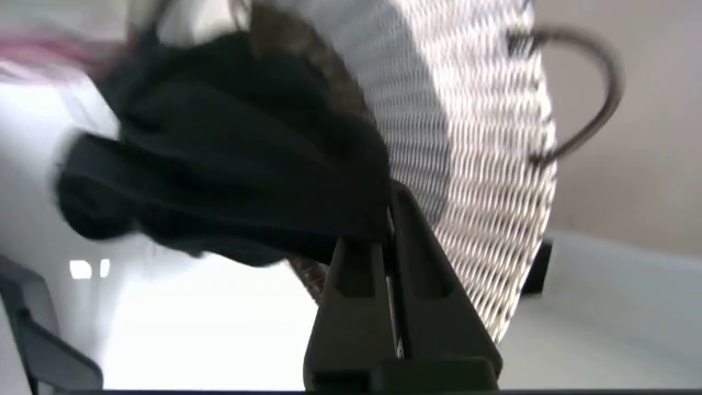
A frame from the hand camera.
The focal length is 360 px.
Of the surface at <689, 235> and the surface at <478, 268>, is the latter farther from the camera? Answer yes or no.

no

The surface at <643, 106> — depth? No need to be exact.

881 mm

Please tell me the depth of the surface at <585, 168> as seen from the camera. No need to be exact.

977 mm

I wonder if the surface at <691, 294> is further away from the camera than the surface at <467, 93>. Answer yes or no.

yes

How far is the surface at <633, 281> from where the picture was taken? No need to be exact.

991 mm

